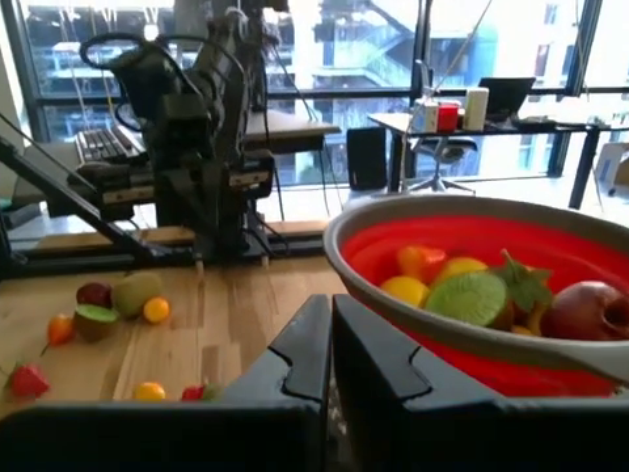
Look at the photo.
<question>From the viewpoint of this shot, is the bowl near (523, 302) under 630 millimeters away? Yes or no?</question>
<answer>Yes.</answer>
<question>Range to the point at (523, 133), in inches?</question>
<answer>95.4 inches.</answer>
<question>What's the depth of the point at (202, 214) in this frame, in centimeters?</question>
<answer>40.2 centimeters.</answer>
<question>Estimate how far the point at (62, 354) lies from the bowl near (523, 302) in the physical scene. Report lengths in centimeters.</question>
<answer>48.4 centimeters.</answer>
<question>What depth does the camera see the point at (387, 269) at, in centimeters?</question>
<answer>31.1 centimeters.</answer>
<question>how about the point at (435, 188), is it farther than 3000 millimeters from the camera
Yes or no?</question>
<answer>Yes.</answer>
